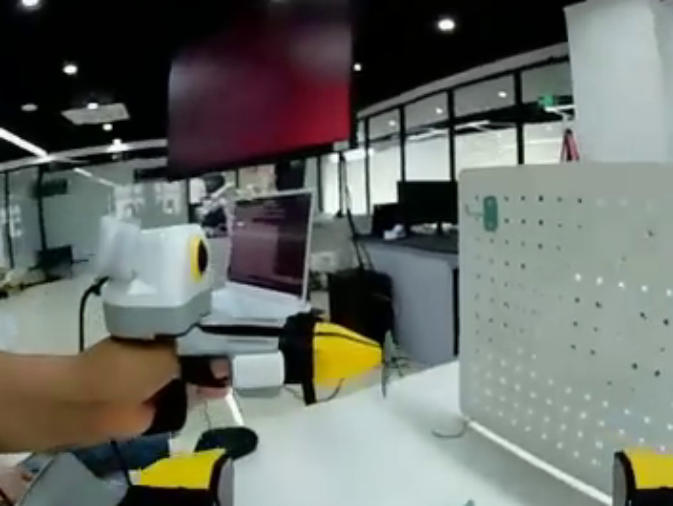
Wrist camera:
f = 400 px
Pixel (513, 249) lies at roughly 43.1 cm from the camera.
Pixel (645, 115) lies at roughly 185.2 cm from the camera.
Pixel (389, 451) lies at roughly 50.1 cm from the camera.
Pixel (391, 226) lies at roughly 304.7 cm from the camera.
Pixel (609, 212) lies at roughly 30.9 cm from the camera.
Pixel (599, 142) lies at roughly 220.2 cm from the camera.
